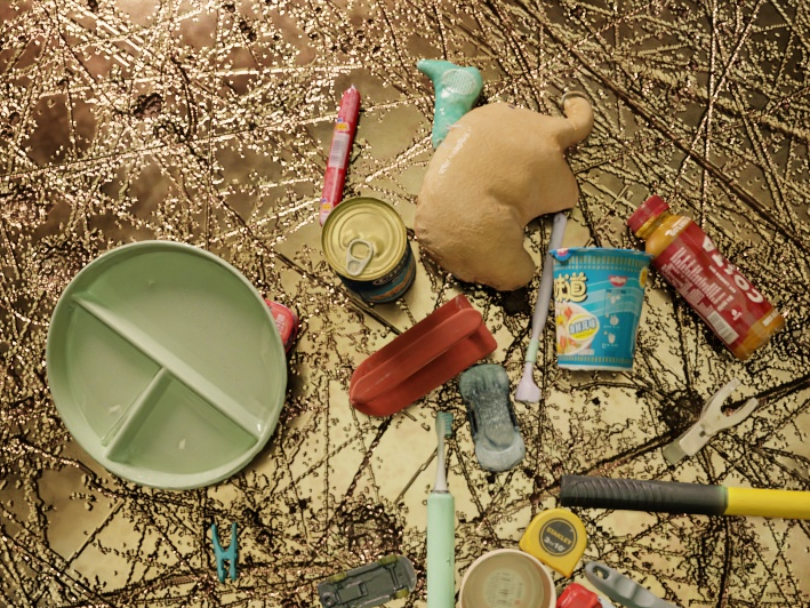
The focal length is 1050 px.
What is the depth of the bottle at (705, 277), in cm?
99.6
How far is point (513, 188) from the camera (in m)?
0.951
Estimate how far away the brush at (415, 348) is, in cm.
97.5
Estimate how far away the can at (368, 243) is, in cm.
96.3
